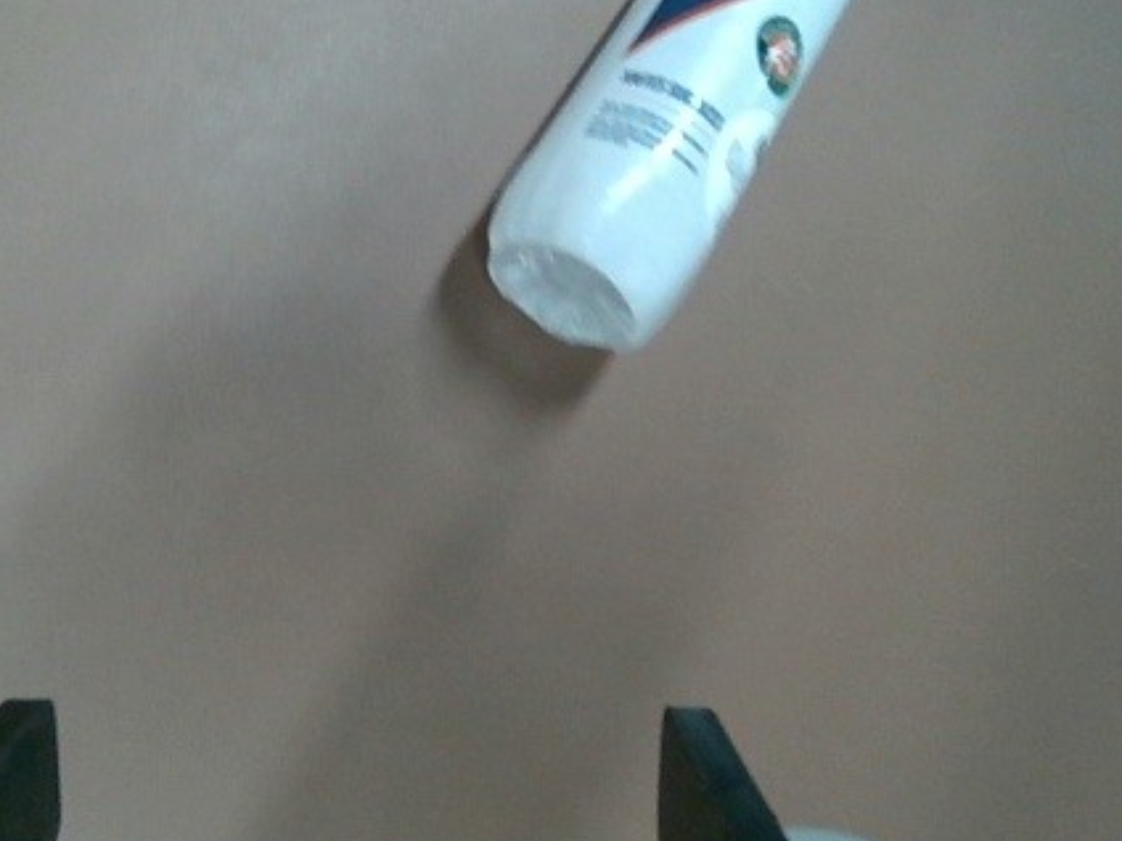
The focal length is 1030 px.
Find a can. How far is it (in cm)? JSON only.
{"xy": [609, 218], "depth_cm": 34.6}
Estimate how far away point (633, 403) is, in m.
0.418
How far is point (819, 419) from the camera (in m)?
0.454
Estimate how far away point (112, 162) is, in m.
0.351
